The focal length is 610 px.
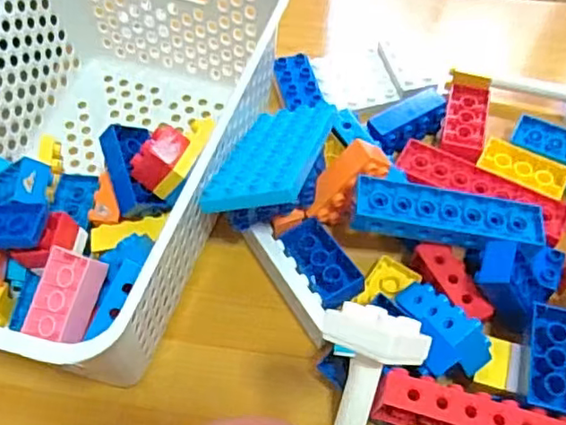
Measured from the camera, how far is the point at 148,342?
0.373 meters

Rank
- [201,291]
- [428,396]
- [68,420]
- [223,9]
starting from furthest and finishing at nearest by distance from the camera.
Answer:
[223,9] → [201,291] → [68,420] → [428,396]

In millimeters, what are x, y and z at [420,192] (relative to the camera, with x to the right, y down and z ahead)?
(92, -13, 414)

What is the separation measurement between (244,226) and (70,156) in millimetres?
182

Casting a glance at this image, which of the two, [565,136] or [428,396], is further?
[565,136]

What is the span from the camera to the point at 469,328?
35.6 centimetres

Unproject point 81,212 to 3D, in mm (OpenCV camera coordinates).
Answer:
(-151, 0, 452)

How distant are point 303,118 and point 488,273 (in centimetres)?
17.3

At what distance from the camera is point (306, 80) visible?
522 mm

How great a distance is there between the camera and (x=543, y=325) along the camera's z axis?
14.38 inches

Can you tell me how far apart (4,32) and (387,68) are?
0.305 meters

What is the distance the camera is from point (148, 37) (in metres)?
0.532

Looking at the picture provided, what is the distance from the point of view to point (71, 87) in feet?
1.779

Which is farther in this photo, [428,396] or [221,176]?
[221,176]

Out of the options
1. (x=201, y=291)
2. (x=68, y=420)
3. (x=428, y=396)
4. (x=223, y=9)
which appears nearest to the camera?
(x=428, y=396)

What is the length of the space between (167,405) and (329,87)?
0.289m

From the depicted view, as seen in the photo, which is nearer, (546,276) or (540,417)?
(540,417)

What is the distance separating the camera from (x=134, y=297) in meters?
0.311

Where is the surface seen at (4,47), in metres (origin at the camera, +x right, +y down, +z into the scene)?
(-0.209, -0.123, 0.464)

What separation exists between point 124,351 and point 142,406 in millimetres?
64

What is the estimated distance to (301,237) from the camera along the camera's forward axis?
1.432ft

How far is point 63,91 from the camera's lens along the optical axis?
1.761 feet

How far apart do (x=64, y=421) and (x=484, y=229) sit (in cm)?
30.5
